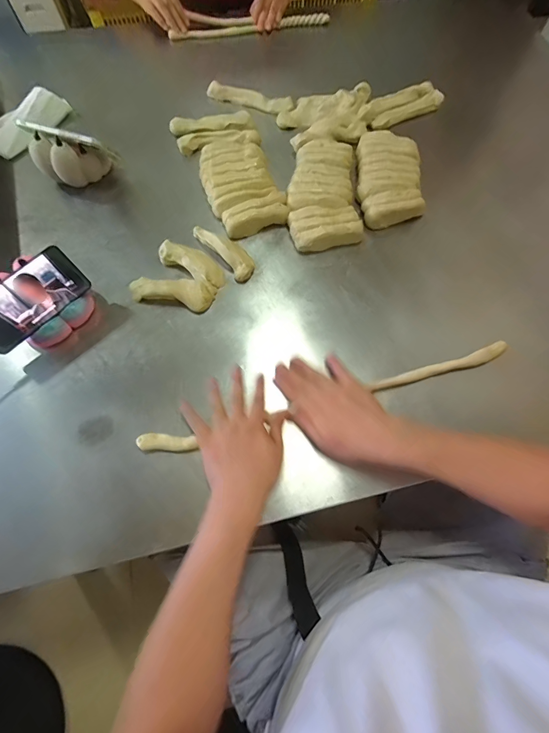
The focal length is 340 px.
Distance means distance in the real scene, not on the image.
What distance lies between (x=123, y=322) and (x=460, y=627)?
56.3cm

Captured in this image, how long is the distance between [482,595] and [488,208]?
2.160ft

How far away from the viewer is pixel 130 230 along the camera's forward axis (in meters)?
0.65

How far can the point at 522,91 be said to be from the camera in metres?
0.99

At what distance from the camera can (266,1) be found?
850 mm

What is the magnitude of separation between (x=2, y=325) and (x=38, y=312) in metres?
0.05

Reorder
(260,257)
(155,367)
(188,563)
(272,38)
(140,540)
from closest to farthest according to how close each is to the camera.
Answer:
(188,563)
(140,540)
(155,367)
(260,257)
(272,38)

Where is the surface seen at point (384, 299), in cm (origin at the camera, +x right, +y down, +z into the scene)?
(19.2, -11.6, 59.2)

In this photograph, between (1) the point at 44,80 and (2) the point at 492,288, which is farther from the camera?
(1) the point at 44,80

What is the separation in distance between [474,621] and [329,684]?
0.14 metres

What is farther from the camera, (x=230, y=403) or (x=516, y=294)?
(x=516, y=294)

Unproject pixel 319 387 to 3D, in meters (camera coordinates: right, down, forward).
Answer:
(0.064, 0.029, 0.483)

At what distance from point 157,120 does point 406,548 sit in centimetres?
114.8

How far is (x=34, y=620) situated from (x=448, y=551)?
1.14 meters

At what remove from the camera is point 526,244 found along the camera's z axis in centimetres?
65.7

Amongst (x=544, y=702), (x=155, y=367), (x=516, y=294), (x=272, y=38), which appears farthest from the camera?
(x=272, y=38)

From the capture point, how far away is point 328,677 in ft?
0.94

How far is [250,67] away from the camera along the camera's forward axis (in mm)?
890

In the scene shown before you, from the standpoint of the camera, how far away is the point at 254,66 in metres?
0.89

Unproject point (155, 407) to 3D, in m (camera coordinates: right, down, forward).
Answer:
(-0.172, 0.059, 0.494)

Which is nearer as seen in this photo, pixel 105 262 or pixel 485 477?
pixel 485 477

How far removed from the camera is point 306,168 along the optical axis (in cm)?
65.2

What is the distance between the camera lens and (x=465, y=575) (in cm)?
36.4
